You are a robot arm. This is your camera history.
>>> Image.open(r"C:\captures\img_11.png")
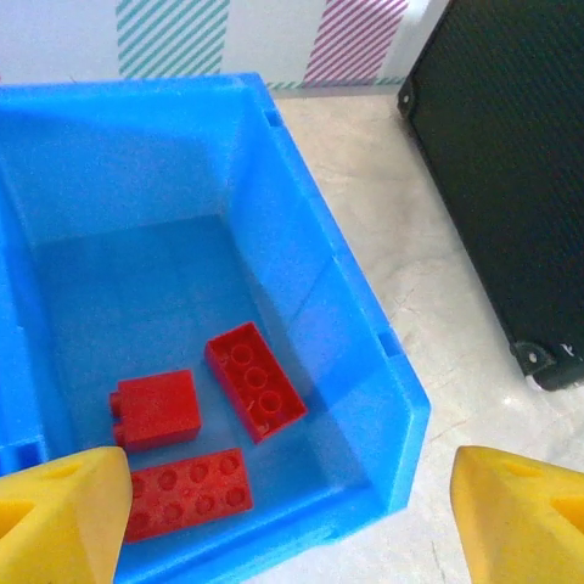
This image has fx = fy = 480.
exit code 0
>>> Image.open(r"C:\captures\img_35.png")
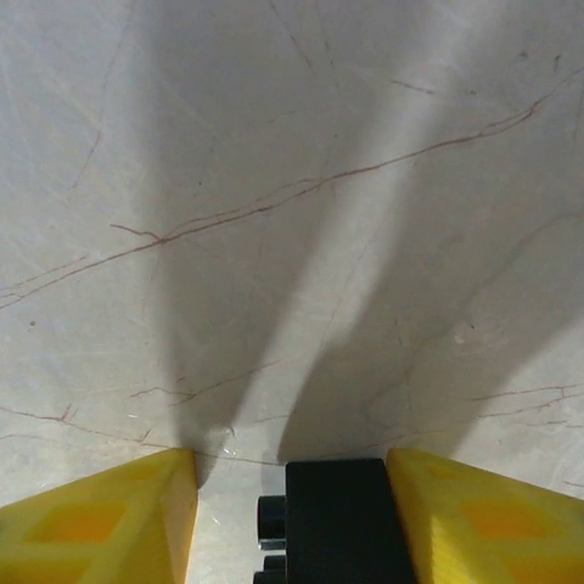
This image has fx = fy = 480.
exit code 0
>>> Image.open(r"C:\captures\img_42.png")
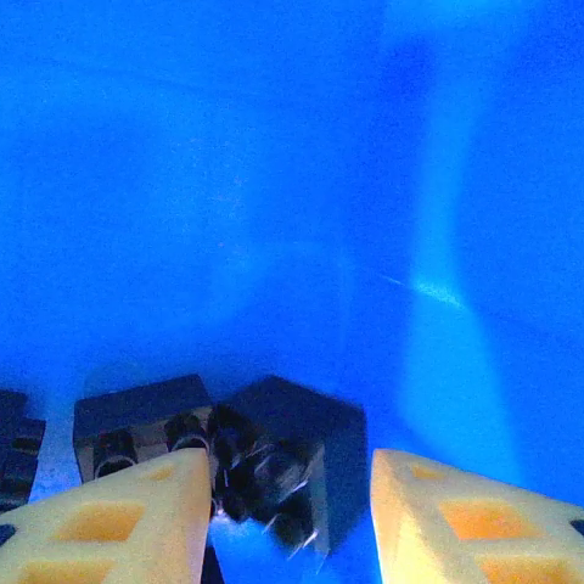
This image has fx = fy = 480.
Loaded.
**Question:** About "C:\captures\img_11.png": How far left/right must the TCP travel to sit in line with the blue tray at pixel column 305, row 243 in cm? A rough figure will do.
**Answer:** 1 centimetre to the right

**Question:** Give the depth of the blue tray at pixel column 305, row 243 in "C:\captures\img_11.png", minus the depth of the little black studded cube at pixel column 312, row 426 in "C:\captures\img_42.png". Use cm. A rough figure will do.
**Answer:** 14 centimetres

